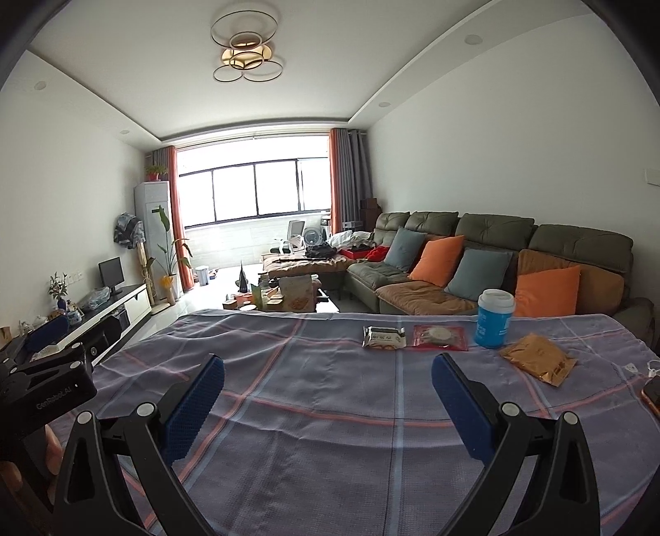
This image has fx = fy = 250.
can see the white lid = Yes
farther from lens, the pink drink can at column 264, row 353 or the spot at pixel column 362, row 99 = Not in this picture
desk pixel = column 330, row 412
